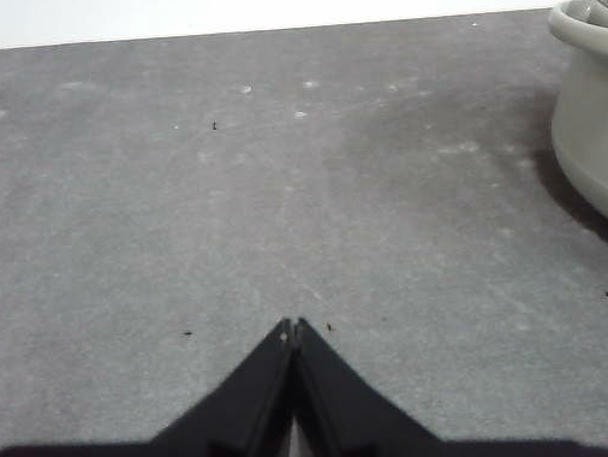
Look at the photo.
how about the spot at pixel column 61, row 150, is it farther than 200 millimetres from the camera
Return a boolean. True
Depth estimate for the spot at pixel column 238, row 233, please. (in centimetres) Maybe 33.9 centimetres.
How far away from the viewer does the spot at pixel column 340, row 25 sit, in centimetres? 69.5 centimetres, roughly.
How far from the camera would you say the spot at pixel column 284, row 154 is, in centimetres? About 42.2 centimetres from the camera.
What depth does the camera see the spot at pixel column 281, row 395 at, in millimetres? I'd say 104 millimetres.
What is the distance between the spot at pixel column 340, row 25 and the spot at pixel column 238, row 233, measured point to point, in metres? I'd say 0.449 metres.
